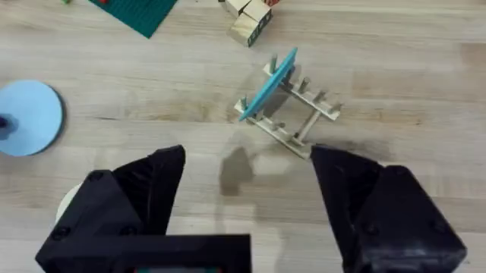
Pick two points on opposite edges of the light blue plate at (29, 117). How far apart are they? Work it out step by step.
Physical size: about 11.4 cm
Edge pixels: (33, 80), (33, 155)
Apparent size = 155 - 80 = 75 px
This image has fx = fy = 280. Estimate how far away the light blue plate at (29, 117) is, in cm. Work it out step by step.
Depth = focal length * physical size / apparent size = 280 * 11.4 / 75 = 42.6 cm
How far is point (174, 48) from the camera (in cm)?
42.8
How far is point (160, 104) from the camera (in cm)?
41.7
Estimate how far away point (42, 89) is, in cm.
42.0
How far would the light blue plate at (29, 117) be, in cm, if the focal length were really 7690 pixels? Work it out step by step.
Depth = focal length * physical size / apparent size = 7690 * 11.4 / 75 = 1168.9 cm
